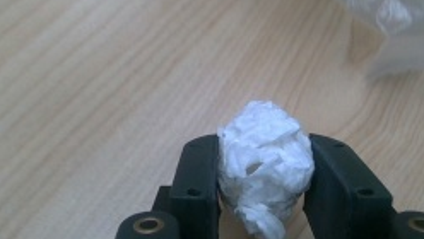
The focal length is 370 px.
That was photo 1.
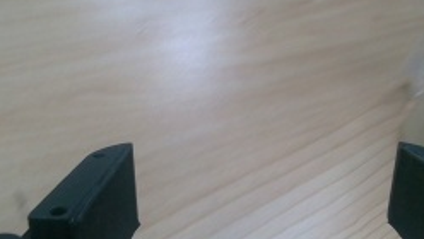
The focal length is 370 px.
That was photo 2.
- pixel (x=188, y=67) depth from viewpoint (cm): 28
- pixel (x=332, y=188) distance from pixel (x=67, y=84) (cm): 18
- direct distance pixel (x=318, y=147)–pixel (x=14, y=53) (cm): 22
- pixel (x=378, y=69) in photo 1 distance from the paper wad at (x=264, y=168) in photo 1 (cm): 7
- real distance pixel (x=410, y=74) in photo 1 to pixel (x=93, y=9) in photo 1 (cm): 13
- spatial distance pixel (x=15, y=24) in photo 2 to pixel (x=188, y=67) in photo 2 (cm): 13
